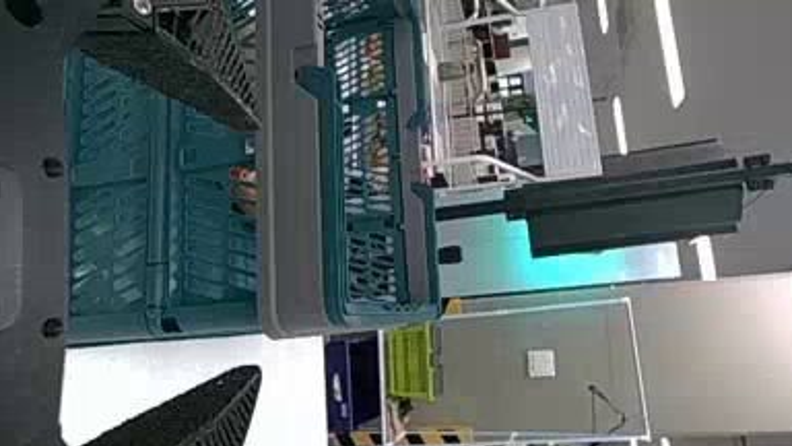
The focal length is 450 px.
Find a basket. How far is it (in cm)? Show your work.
Location: (409, 339)
Opposite edges: (388, 363), (432, 363)
Size in pixels = 432 − 388 = 44 px
True size ≈ 20.1 cm
Depth = focal length × true size / size in pixels = 450 × 20.1 / 44 = 205.6 cm
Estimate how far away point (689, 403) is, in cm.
202.9
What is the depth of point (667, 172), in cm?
149.1
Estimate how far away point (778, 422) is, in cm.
194.3
